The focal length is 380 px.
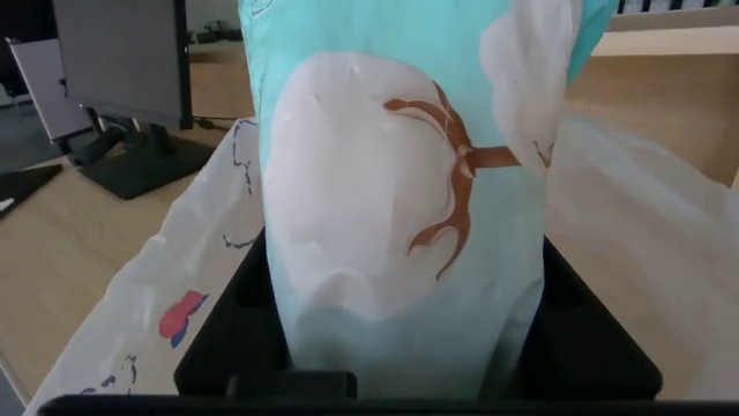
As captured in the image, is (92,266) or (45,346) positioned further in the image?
(92,266)

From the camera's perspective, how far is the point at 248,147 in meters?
0.194

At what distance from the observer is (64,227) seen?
19.85 inches

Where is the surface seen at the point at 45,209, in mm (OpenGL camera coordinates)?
(-474, 1, -558)

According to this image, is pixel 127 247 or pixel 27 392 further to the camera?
pixel 127 247

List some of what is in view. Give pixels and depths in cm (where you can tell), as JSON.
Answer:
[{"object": "bag", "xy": [151, 312], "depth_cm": 15.4}, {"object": "pack", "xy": [403, 198]}]

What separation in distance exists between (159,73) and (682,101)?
22.09 inches

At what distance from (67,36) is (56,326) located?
0.559 metres

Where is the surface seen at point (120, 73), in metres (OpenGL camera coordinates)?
(-0.354, 0.198, -0.544)

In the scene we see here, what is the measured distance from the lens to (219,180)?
0.187 meters

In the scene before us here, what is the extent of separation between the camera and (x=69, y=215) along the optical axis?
53.3cm

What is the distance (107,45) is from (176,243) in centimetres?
54.5

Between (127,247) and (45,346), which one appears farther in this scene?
(127,247)

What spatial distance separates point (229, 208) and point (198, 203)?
0.56 inches

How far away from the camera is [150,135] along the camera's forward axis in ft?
2.120

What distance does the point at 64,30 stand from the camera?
652mm

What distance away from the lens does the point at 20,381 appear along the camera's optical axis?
0.969 feet

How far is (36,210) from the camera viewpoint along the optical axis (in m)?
0.559
